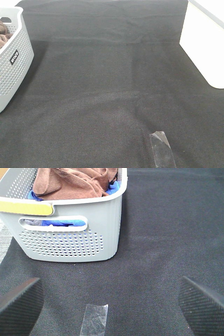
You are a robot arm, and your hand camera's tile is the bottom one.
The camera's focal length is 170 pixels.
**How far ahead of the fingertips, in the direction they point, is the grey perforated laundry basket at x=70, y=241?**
23.5 cm

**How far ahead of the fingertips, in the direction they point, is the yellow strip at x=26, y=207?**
18.2 cm

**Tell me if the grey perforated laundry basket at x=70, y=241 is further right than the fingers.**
No

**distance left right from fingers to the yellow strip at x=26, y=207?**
13.3 cm left

